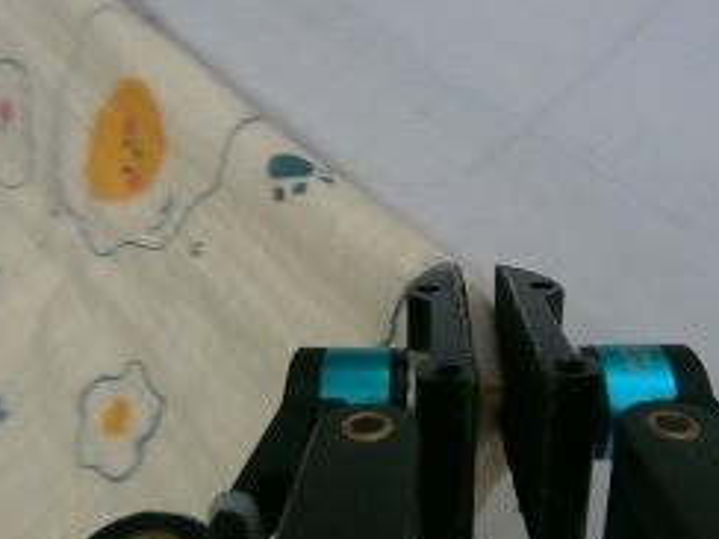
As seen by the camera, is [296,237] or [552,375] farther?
[296,237]

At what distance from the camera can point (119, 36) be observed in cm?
23.7

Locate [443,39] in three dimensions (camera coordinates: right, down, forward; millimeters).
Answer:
(26, -71, 200)

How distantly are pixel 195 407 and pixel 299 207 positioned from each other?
5.7 cm

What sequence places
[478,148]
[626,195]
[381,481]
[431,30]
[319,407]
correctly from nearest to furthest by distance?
[381,481], [319,407], [626,195], [478,148], [431,30]

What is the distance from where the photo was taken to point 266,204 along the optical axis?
0.177 metres

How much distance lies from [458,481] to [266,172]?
0.123 metres

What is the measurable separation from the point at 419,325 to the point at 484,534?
0.054 metres

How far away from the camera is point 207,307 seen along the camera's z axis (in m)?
0.176

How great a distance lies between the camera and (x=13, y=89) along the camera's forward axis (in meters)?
0.254

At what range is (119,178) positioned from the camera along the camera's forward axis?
0.697 ft

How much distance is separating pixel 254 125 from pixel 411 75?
0.162 ft

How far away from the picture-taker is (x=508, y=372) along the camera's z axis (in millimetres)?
93

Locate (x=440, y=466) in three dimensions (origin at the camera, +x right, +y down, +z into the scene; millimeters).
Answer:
(10, 23, 74)

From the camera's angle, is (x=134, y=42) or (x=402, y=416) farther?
(x=134, y=42)

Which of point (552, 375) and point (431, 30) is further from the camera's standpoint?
point (431, 30)

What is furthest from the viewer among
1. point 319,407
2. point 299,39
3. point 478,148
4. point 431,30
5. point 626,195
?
point 299,39

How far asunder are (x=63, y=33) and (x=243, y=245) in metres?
0.133

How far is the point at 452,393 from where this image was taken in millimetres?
73

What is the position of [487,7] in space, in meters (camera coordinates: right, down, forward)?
(0.040, -0.082, 0.201)

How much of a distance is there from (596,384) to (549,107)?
0.116 meters

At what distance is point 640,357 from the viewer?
0.079 m

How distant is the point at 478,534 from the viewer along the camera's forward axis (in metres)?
0.123
